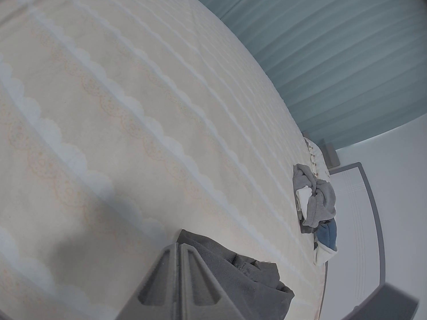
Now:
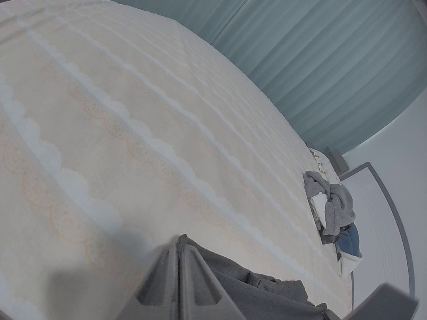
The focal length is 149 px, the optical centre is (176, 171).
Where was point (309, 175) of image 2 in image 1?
[299, 168]
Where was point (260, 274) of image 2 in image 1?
[243, 256]
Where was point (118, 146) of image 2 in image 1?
[135, 145]
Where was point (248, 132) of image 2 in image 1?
[248, 124]
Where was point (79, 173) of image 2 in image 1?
[104, 174]
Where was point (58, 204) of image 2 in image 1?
[90, 204]
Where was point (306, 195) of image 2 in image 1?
[293, 187]
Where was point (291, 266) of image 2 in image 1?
[270, 250]
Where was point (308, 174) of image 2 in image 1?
[298, 166]
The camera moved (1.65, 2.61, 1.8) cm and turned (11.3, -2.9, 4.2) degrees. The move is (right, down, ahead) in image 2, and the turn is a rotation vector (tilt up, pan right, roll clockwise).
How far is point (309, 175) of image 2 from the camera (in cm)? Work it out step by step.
Same point in image 1: (299, 168)
Lens distortion: too large to triangulate
Depth by eye: about 39.5 cm
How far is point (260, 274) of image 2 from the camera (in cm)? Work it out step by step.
Same point in image 1: (243, 256)
Lens distortion: too large to triangulate
Depth by eye: about 12.7 cm
